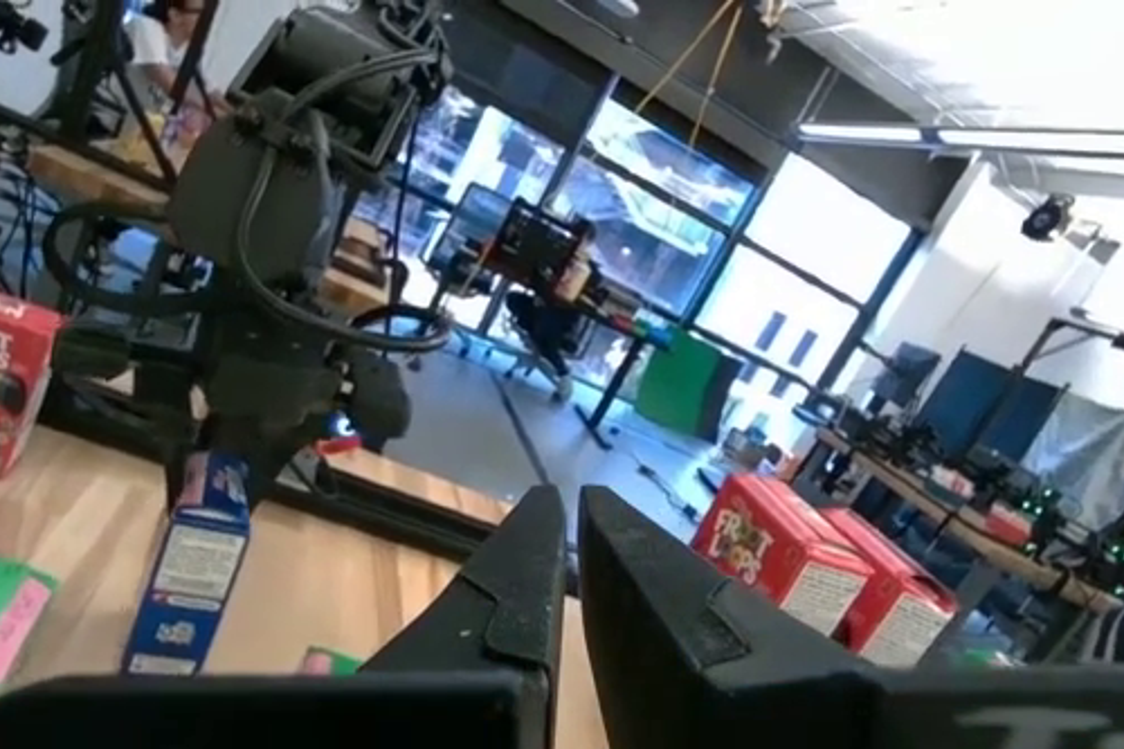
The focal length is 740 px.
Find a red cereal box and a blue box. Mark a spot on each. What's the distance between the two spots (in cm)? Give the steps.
Red cereal box: at (902, 610), depth ≈ 35.6 cm
Blue box: at (207, 529), depth ≈ 38.5 cm
Gap across the image ≈ 35.1 cm
Depth gap = 38.5 − 35.6 = 2.9 cm
Total distance = √(gap across the image² + depth gap²) = √(35.1² + 2.9²) = 35.2 cm
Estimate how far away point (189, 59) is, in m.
2.248
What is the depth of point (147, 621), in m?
0.398
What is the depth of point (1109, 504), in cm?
300.9
